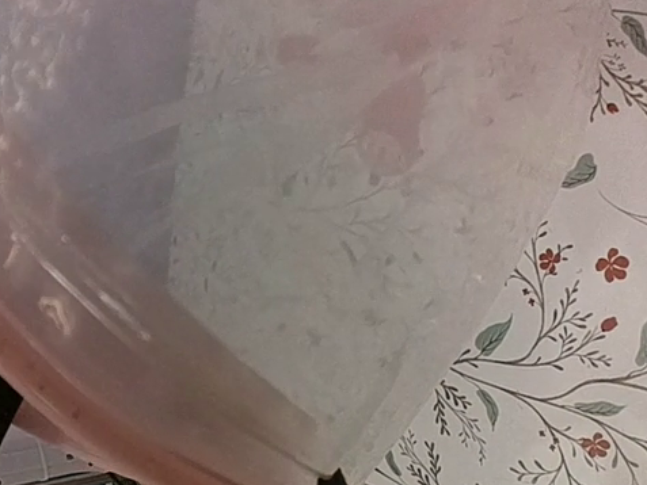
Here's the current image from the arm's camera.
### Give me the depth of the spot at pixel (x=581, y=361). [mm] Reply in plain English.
Roughly 210 mm from the viewpoint.

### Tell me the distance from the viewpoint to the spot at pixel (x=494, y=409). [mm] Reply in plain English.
Looks like 252 mm.

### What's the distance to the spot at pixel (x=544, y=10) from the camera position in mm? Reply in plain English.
Close to 192 mm.

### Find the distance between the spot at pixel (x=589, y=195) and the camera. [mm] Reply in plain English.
That's 205 mm.

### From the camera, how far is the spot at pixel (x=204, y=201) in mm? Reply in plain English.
That's 231 mm.

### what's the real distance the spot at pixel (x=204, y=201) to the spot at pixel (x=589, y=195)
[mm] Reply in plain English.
It's about 196 mm.

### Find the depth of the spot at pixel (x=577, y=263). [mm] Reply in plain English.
The camera is 212 mm from the spot at pixel (x=577, y=263).

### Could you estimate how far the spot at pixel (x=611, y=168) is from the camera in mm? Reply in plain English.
I'd estimate 195 mm.

